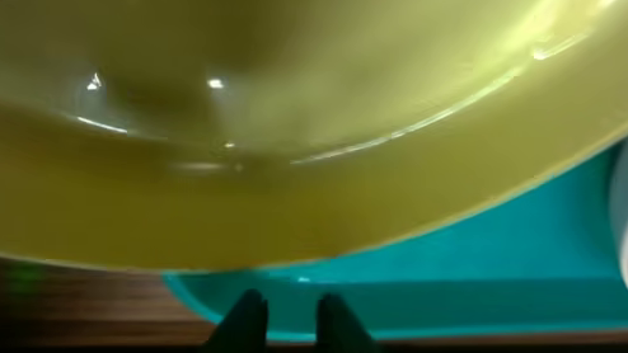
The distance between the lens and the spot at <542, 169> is 88 millimeters.
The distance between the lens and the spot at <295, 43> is 86 millimeters.
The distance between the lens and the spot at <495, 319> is 164 millimeters.
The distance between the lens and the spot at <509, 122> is 91 millimeters.
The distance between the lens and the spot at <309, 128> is 95 millimeters.
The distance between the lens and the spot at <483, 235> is 145 millimeters.
